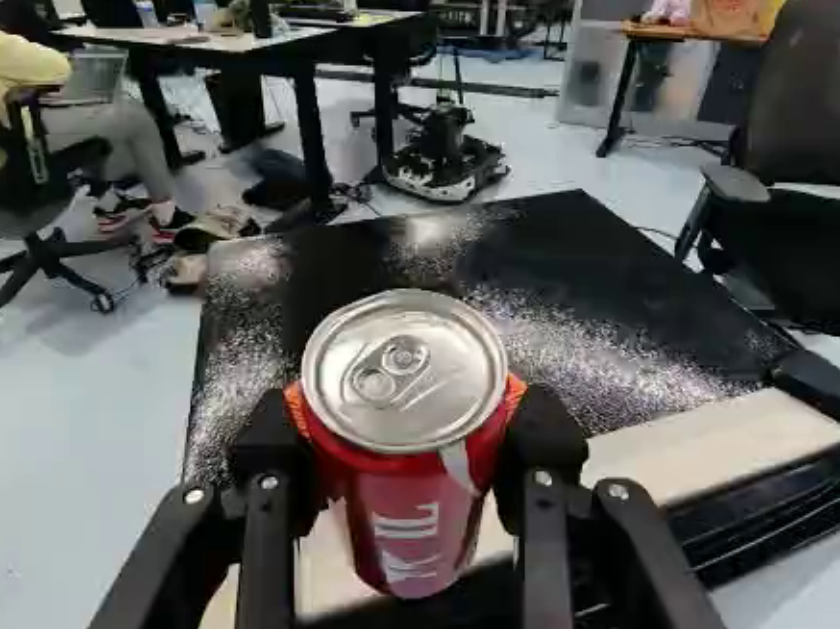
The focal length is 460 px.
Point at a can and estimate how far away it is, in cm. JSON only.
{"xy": [418, 431], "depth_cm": 12.0}
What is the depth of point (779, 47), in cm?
112.0
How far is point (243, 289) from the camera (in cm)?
43.1
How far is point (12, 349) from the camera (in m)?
1.521
